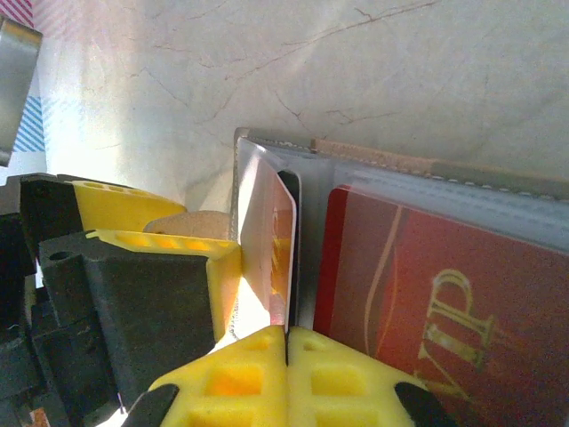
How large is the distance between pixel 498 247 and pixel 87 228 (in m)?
0.179

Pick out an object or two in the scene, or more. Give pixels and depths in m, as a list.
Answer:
- thin glossy plastic card (267,240): 0.124 m
- red VIP card (418,302): 0.079 m

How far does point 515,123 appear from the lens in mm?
79

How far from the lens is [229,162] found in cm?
16.5

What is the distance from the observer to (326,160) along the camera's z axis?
109 mm

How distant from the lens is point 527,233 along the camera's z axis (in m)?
0.065

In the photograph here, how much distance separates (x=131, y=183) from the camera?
0.264m

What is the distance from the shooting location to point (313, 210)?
0.353ft

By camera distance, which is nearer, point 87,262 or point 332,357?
point 332,357

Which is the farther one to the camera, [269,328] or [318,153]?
[318,153]

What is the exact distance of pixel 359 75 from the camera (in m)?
0.107

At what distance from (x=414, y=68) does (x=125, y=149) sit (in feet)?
0.754

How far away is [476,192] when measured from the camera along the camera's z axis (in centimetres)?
7.7

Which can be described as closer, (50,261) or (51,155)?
(50,261)

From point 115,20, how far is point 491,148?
266 mm

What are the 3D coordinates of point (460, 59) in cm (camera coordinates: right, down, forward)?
(4.5, -3.9, 8.6)

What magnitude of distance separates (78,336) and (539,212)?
12.2cm

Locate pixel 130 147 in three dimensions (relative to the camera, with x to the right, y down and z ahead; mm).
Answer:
(-110, -50, 256)
